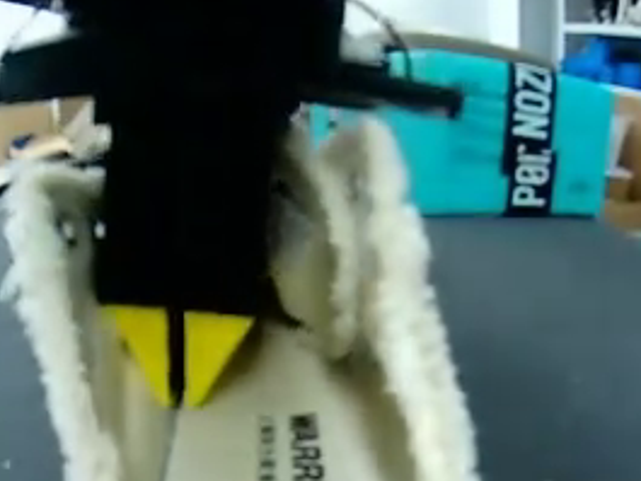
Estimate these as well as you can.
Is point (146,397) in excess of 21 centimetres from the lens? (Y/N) N
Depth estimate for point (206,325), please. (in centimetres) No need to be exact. 14
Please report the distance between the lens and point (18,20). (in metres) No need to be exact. 2.59
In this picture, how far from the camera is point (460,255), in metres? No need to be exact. 0.35
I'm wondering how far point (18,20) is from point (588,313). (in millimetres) 3417
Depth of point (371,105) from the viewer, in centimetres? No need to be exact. 13
